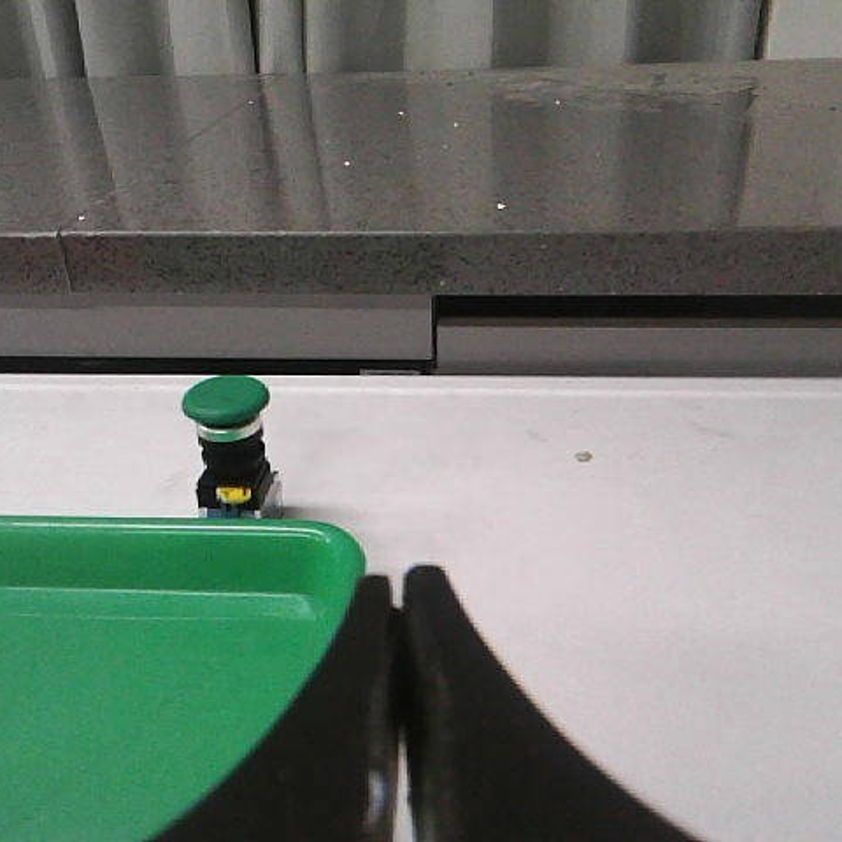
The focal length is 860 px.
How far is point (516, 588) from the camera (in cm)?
37.7
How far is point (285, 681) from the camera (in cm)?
33.5
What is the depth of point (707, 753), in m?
0.30
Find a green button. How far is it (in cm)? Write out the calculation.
Position in the image: (220, 402)
Endpoints: (183, 401), (267, 401)
Size in pixels = 267 − 183 = 84 px
Physical size ≈ 3.6 cm
Distance = focal length × physical size / size in pixels = 860 × 3.6 / 84 = 36.9 cm
